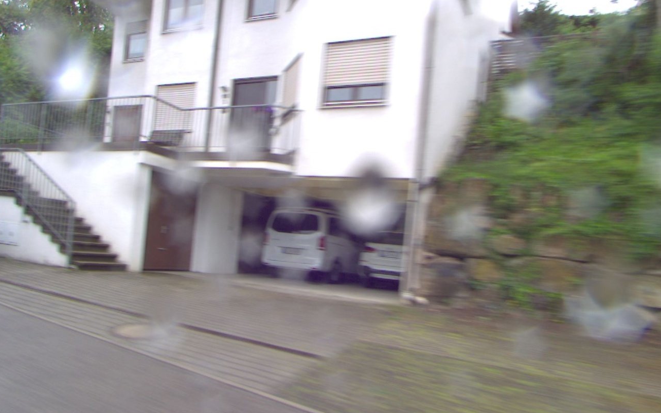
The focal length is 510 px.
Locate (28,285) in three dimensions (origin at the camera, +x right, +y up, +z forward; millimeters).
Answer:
(-4811, -1206, 7824)

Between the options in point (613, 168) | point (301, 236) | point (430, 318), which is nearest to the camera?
point (430, 318)

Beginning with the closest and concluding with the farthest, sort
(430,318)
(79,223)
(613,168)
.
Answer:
(430,318) < (613,168) < (79,223)

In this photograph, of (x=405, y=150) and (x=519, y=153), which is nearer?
(x=405, y=150)

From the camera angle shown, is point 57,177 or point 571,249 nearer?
point 571,249

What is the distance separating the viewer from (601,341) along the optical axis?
7.73 meters

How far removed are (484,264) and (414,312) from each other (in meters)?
1.54

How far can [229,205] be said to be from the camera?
1365 centimetres

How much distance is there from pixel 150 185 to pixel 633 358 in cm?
978

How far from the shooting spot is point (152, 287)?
9.08 m

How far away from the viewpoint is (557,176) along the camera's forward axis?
30.5ft

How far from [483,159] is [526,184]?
206cm

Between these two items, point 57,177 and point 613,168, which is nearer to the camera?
point 613,168

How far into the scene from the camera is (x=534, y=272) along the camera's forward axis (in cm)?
878

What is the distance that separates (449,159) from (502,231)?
7.14 ft

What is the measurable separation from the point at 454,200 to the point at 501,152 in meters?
2.55

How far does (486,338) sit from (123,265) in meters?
7.26

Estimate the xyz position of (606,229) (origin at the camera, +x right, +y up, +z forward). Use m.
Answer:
(4.56, -0.38, 8.58)

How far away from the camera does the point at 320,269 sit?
13.1 m

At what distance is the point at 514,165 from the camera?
33.7 feet

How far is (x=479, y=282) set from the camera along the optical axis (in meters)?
9.05

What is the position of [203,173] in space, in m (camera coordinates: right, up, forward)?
(-2.95, 0.73, 11.79)

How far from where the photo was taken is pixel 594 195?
891 cm
